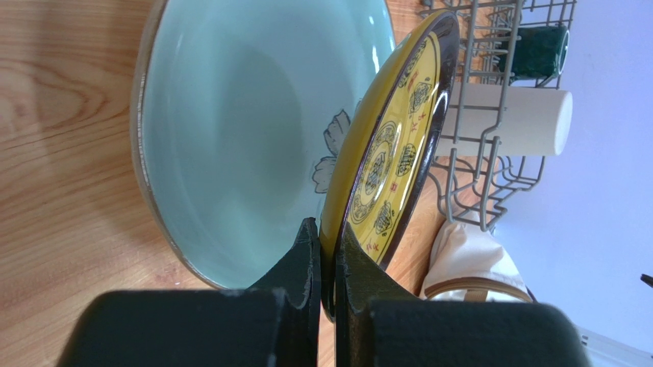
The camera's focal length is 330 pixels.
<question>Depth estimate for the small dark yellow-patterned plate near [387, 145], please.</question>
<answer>18.2 cm.</answer>
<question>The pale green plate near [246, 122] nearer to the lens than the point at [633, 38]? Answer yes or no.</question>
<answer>Yes.</answer>
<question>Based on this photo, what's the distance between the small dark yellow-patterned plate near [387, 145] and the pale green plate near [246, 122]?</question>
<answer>7.7 cm.</answer>
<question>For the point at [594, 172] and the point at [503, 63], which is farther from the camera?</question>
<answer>The point at [594, 172].</answer>
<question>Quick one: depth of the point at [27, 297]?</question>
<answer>12.7 cm.</answer>
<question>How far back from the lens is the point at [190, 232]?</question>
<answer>14.2 cm.</answer>
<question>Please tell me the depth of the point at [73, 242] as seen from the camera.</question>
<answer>13.5 cm.</answer>
